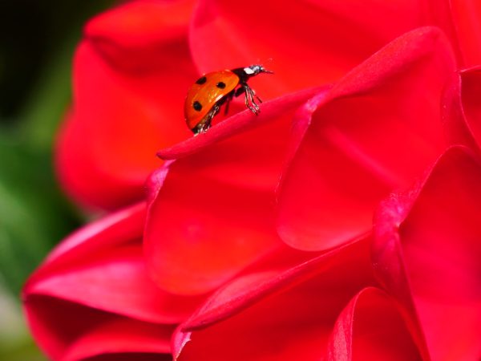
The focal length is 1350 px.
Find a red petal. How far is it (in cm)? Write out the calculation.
Pixel: (364, 141)
Endpoints: (289, 244), (441, 34)
Span in the image = sqrt((441 - 289)**2 + (244 - 34)**2) = 259 px
True span ~ 2.2 cm
Distance = focal length * true span / span in the image = 1350 * 2.2 / 259 = 11.5 cm
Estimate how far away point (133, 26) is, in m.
0.13
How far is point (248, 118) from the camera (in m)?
0.11
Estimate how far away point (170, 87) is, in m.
0.14
